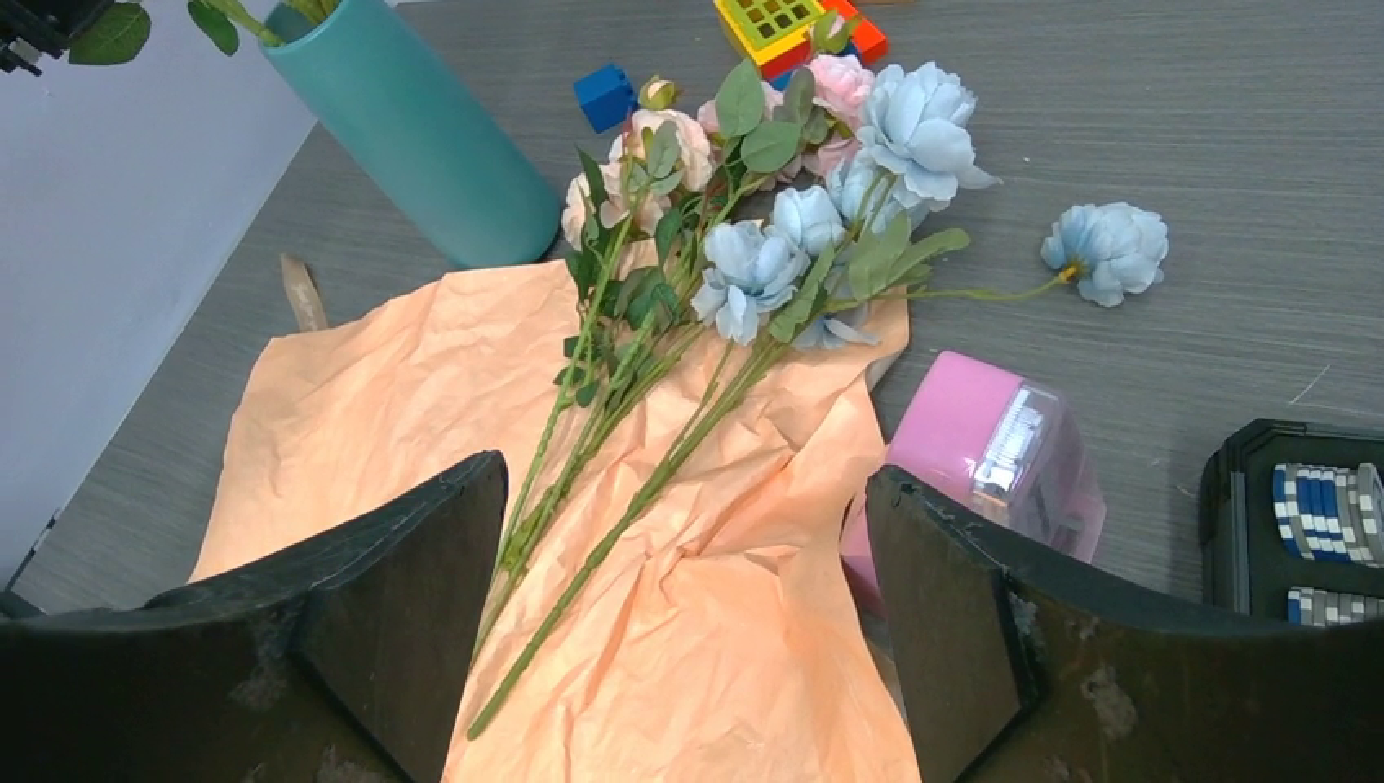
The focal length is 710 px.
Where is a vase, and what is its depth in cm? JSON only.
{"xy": [372, 80], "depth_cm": 40.8}
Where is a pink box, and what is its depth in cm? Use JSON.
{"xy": [988, 439], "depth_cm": 19.0}
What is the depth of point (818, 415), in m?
0.414
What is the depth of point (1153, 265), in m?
0.357
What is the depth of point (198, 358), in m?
0.649
